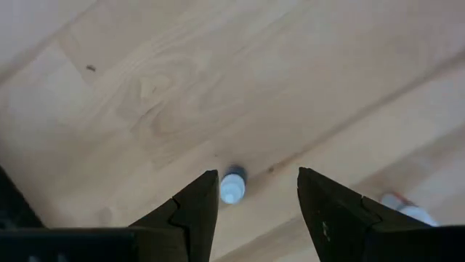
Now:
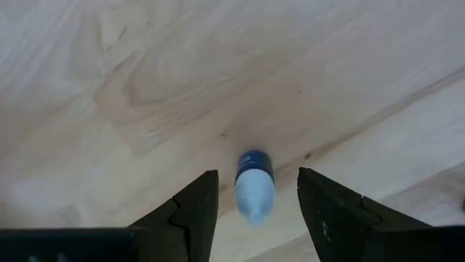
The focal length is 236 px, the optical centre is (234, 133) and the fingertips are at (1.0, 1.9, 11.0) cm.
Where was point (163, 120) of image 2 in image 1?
[175, 145]
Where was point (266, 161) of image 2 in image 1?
[242, 173]
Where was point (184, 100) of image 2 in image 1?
[190, 131]
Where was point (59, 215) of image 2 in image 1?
[97, 215]
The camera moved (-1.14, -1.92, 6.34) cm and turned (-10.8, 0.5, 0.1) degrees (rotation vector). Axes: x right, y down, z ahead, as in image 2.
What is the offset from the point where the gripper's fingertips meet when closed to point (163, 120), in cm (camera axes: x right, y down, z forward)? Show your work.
Same point in image 1: (175, 145)
Lens distortion: small
Corrected for the turn = (175, 145) rotated by (10.8, -0.5, -0.1) degrees = (172, 100)
Disparity in y = 100 - 120 = -20 px
Pixels from centre = 100 - 133 = -33 px
Depth = (focal length · move down - pixels from centre · move ahead) / disparity = (236 · (-1.92) - (-33) · 6.34) / (-20) = (-453.12 - (-209.22)) / (-20) = -243.9 / (-20) = 12.2 cm
Right of the camera = (x - centre x) · depth / focal length = (163 - 234) · 12.2 / 236 = -3.7 cm
Down from the camera = (y - centre y) · depth / focal length = (120 - 133) · 12.2 / 236 = -0.7 cm
Offset = (right, down, depth) - fingertips = (-3.7, -0.7, 12.2) - (1.0, 1.9, 11.0) = (-4.7, -2.6, 1.2) cm
Between the fingers? no
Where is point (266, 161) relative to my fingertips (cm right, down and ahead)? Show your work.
Same point in image 1: (242, 173)
Lens distortion: small
Corrected for the turn = (242, 173) rotated by (10.8, -0.5, -0.1) degrees = (240, 128)
Disparity in y = 128 - 161 = -33 px
Pixels from centre = 128 - 133 = -5 px
Depth = (focal length · move down - pixels from centre · move ahead) / disparity = (236 · (-1.92) - (-5) · 6.34) / (-33) = (-453.12 - (-31.7)) / (-33) = -421.42 / (-33) = 12.8 cm
Right of the camera = (x - centre x) · depth / focal length = (266 - 234) · 12.8 / 236 = 1.7 cm
Down from the camera = (y - centre y) · depth / focal length = (161 - 133) · 12.8 / 236 = 1.5 cm
Offset = (right, down, depth) - fingertips = (1.7, 1.5, 12.8) - (1.0, 1.9, 11.0) = (0.7, -0.4, 1.8) cm
Between the fingers? no
